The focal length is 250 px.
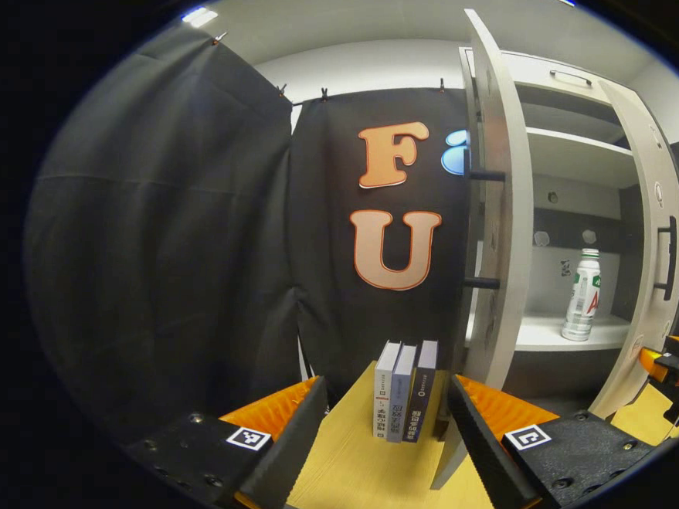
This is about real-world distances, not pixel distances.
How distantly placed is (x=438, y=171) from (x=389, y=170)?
190mm

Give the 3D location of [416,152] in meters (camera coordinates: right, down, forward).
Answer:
(0.284, -0.460, 0.860)

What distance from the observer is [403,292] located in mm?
885

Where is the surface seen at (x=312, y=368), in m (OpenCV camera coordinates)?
(-0.149, 0.595, 1.044)

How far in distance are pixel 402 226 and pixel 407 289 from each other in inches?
10.40

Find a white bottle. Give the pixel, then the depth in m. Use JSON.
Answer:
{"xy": [582, 294], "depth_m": 0.282}

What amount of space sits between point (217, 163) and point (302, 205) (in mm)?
432

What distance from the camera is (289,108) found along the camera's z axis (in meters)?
1.01

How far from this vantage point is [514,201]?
0.13 metres

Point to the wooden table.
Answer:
(360, 473)

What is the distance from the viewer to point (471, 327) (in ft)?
1.23

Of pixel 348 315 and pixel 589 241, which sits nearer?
pixel 589 241

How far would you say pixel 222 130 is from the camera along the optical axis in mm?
688

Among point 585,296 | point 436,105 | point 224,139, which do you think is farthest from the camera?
point 436,105

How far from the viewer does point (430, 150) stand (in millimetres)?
836

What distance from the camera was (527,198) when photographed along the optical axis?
0.13m

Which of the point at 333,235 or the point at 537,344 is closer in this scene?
the point at 537,344

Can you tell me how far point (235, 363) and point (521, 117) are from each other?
96.5 cm

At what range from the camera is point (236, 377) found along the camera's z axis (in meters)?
0.73
